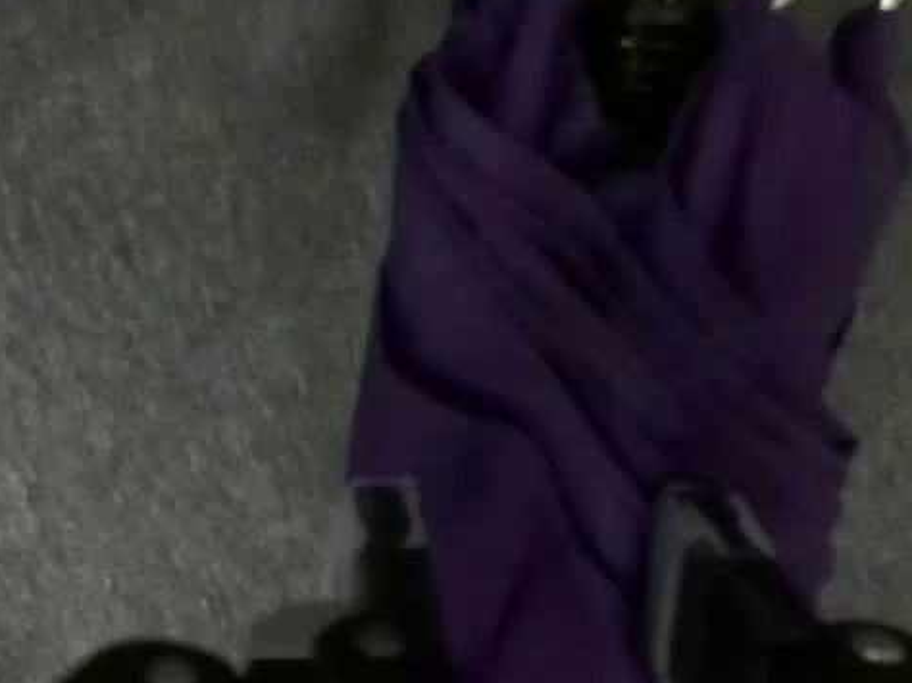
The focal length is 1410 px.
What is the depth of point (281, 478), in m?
0.238
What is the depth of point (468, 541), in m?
0.188
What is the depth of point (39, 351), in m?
0.230
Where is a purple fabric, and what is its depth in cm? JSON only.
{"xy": [610, 293], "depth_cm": 17.8}
